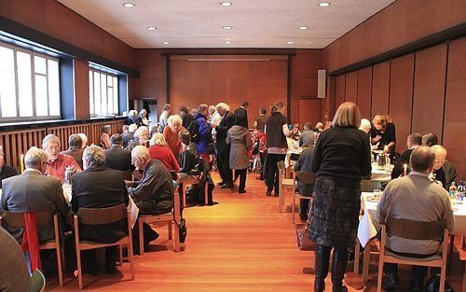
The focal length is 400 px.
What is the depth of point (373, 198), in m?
3.772
